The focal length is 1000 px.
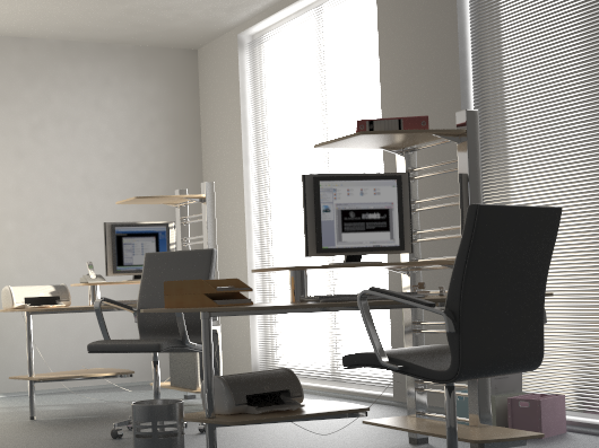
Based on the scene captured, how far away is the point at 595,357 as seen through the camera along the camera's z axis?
17.0 feet

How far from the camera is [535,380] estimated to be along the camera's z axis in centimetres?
554

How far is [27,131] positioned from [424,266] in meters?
4.55

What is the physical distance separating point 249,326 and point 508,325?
4940 millimetres

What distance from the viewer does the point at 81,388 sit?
8.32 metres

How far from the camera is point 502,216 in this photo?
3.41m

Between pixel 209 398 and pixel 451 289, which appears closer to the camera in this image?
pixel 451 289

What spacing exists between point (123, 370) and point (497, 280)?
3809mm

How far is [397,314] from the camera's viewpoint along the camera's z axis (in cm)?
652

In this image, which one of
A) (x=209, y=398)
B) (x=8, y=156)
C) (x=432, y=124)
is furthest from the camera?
(x=8, y=156)

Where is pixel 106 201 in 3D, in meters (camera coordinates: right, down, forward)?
(-1.67, -0.20, 8.60)

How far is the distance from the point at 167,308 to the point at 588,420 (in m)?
2.37

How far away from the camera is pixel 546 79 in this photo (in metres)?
5.49

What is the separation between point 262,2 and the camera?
7806 millimetres

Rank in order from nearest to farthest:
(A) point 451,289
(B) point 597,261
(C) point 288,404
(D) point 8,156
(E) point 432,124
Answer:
(A) point 451,289 < (C) point 288,404 < (B) point 597,261 < (E) point 432,124 < (D) point 8,156

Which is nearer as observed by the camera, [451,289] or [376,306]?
[451,289]

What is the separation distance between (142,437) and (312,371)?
3.88 m

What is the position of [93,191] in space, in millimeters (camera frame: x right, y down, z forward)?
(-1772, -283, 8541)

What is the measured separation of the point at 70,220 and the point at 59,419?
2.44 m

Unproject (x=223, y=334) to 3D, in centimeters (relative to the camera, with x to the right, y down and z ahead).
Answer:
(-67, 97, 875)

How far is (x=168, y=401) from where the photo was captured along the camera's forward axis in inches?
157

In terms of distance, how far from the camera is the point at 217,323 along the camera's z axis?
6977mm

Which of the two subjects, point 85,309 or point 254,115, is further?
point 254,115
